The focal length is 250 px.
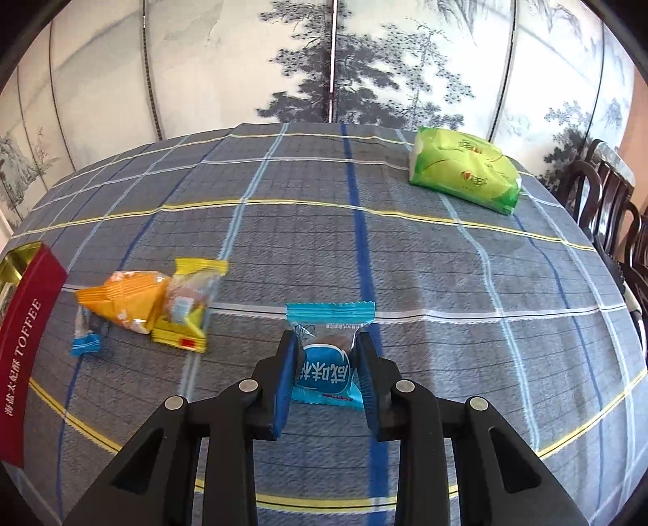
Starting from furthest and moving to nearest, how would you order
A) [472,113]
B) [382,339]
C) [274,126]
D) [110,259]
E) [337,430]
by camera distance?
[472,113], [274,126], [110,259], [382,339], [337,430]

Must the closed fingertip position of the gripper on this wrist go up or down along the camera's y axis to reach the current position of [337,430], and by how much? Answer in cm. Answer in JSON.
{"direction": "down", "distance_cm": 4.0}

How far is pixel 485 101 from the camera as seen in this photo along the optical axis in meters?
0.464

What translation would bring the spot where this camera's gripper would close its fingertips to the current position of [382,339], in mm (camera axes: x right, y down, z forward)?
(32, 1, 10)

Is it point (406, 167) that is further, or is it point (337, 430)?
point (406, 167)

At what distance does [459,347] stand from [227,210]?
220 mm

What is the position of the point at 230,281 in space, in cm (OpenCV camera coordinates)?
(-6.5, 0.5, 16.2)

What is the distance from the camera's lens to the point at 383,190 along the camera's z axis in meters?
0.244

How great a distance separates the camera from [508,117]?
1.593 feet

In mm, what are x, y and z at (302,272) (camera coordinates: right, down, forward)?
(-15, -2, 170)

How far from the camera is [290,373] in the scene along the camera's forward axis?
93 mm

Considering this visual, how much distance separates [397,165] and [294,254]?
0.202m

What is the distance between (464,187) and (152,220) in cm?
33.3

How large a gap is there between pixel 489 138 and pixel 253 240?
30.55 inches

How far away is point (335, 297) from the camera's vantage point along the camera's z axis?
0.515 feet

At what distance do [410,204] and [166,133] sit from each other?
707 millimetres

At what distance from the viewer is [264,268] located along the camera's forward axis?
172 millimetres

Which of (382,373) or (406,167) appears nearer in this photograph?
(382,373)

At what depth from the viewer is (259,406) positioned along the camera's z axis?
7.1 centimetres

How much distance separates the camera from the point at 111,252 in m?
0.179

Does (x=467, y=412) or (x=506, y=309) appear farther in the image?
(x=506, y=309)

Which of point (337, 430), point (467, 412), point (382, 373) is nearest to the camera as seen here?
point (467, 412)

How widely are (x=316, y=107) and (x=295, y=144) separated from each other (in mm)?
268

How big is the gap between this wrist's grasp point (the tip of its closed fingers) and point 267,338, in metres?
0.035

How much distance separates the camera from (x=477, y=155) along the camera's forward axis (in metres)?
0.222

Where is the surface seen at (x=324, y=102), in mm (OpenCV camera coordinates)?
(-2, -405, 484)

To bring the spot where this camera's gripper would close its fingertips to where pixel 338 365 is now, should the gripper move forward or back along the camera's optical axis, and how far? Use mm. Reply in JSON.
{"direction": "back", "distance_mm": 26}
